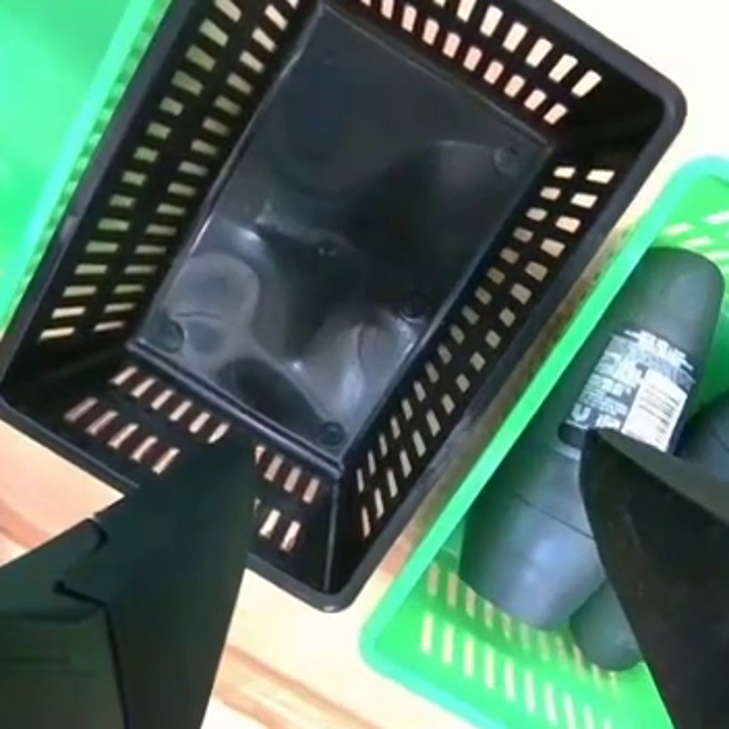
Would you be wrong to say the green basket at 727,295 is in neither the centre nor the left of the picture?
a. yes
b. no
b. no
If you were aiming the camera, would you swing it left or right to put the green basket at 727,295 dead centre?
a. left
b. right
b. right
